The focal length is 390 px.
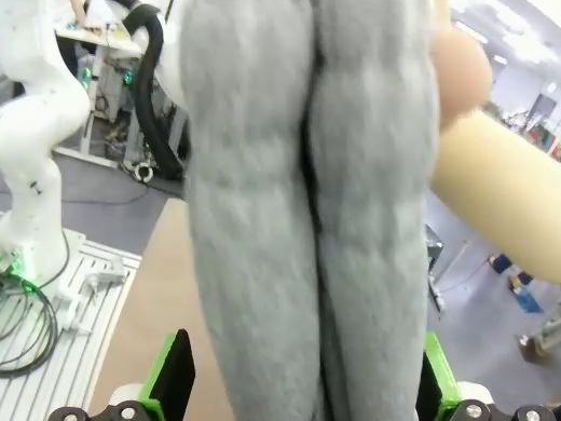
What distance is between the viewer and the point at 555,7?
3.081 m

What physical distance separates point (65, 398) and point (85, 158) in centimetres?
207.3

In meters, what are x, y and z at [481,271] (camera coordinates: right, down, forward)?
(1.753, 0.518, 3.078)

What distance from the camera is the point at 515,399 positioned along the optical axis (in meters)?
1.897

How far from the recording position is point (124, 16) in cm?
37.1

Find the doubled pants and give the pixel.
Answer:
[313, 213]

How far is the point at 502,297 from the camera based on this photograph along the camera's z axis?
2843 mm

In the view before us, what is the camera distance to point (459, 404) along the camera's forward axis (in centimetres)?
8.6

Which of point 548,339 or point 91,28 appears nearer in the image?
point 91,28

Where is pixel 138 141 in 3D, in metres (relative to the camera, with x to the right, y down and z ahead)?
(-0.891, -0.435, 2.331)

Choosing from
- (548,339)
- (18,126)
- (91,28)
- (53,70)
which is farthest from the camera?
(548,339)

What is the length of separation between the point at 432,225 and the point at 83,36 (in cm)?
320.9

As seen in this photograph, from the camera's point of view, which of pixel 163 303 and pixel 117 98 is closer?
pixel 163 303

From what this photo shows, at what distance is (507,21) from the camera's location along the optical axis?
4636 millimetres

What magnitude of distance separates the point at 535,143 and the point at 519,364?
3.012 m

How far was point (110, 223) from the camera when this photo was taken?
197.4 cm

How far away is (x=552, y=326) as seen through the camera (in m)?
2.172

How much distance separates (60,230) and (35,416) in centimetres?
40.1
